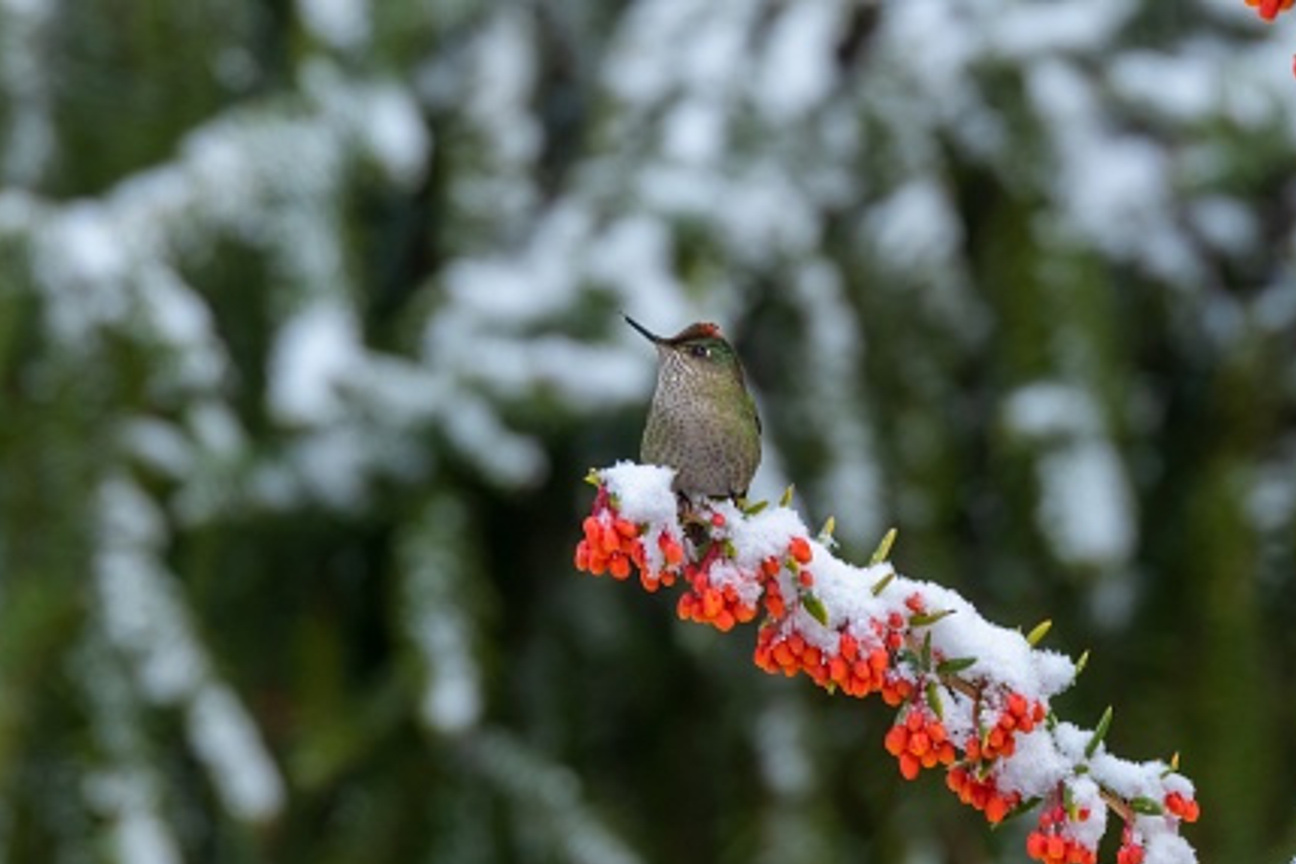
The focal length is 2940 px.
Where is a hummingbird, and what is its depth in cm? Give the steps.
Location: (702, 415)
Edge pixels: (684, 330), (720, 496)
Size in pixels = sqrt((720 - 684)^2 + (496 - 330)^2) = 170 px
True size: about 6.0 cm
Distance from the camera = focal length * true size / size in pixels = 2940 * 6.0 / 170 = 103.8 cm
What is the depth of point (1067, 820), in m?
0.938
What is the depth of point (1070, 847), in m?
0.933
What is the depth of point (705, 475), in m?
1.005
